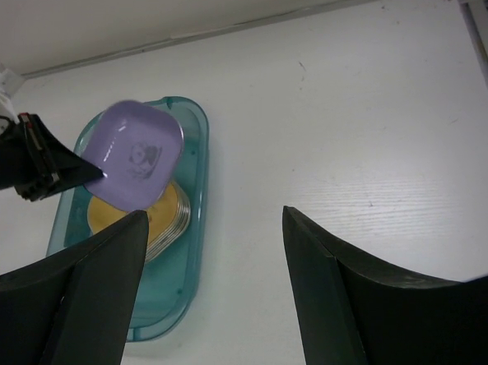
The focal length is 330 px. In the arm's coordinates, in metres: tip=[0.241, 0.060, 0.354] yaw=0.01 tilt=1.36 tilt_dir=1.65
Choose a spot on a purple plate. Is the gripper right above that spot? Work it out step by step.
Purple plate: at (136, 143)
Spot straight below the gripper: (302, 296)
Error right in the image ~ -0.199 m
Error up in the image ~ 0.205 m
Image right, in the arm's axes = (cos(yaw), sin(yaw)) = (cos(0.01), sin(0.01)) = (1.000, 0.010)
Image up, in the arm's axes = (-sin(yaw), cos(yaw)) = (-0.010, 1.000)
Move = error right * image right + error up * image up = -0.199 * (1.000, 0.010) + 0.205 * (-0.010, 1.000) = (-0.201, 0.203) m
Target = tip + move = (0.241, 0.060) + (-0.201, 0.203) = (0.040, 0.263) m
Length of the move = sqrt((-0.201)**2 + 0.203**2) = 0.286 m
Lined up (within 0.02 m)? 0.286 >= 0.02, so no
